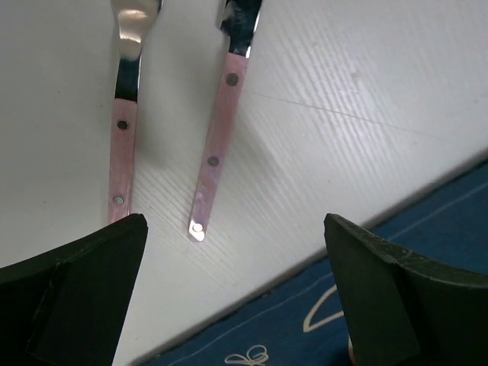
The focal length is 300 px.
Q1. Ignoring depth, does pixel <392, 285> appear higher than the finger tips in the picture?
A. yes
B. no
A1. B

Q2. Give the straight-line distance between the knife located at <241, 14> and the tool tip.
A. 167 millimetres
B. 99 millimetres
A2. B

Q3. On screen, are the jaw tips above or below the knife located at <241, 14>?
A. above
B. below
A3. B

